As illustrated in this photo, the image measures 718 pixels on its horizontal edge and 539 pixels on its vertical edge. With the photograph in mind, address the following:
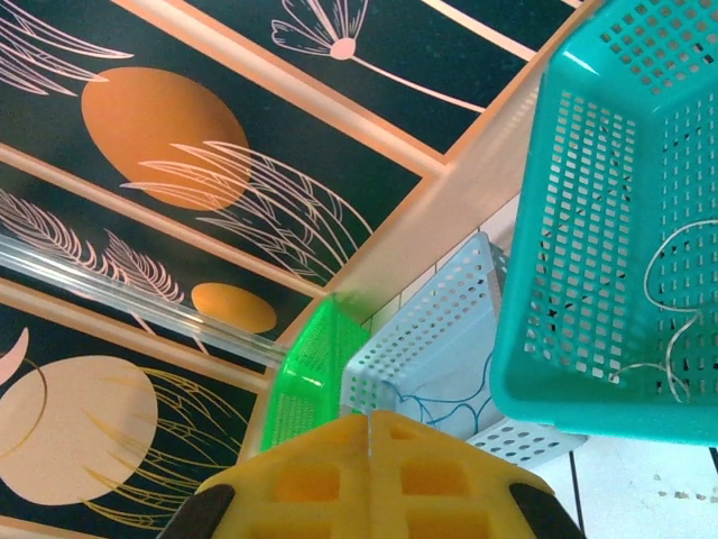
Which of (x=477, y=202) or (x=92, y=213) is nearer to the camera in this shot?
(x=477, y=202)

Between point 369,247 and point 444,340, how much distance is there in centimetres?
20.6

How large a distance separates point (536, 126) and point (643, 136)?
102 millimetres

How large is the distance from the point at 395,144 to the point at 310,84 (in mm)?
122

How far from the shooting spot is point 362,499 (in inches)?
2.40

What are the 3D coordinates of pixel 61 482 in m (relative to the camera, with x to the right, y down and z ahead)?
(-0.490, 0.343, 0.723)

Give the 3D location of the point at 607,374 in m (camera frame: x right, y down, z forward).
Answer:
(0.179, 0.072, 0.316)

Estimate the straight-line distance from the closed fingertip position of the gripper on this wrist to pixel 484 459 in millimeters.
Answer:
29

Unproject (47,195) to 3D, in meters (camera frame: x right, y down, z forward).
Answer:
(-0.511, -0.128, 0.721)

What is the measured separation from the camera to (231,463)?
86.1cm

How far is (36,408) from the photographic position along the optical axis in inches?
29.72

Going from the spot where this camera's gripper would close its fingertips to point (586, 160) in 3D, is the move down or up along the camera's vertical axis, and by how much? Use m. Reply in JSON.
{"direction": "up", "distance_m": 0.133}

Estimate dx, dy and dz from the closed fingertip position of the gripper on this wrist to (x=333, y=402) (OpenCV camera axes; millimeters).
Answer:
(-35, 134, 488)

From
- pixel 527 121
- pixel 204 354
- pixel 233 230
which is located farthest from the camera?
pixel 204 354

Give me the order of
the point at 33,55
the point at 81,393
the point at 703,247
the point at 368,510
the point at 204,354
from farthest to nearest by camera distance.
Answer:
the point at 204,354, the point at 81,393, the point at 33,55, the point at 703,247, the point at 368,510

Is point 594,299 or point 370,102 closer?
point 594,299

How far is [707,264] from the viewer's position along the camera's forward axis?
30.7 centimetres

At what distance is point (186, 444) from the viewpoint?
841 millimetres

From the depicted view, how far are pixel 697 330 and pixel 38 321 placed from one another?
97.7cm

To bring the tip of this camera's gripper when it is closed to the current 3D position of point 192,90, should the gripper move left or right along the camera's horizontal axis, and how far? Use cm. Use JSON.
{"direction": "left", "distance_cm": 20.1}

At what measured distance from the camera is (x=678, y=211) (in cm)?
34.3

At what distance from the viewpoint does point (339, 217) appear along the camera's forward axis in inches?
25.77

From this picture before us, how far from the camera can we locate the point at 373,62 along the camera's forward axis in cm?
46.6

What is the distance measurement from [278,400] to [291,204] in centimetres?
40.4

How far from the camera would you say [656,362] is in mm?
311

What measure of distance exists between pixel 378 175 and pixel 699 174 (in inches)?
13.53

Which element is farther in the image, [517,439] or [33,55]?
[33,55]
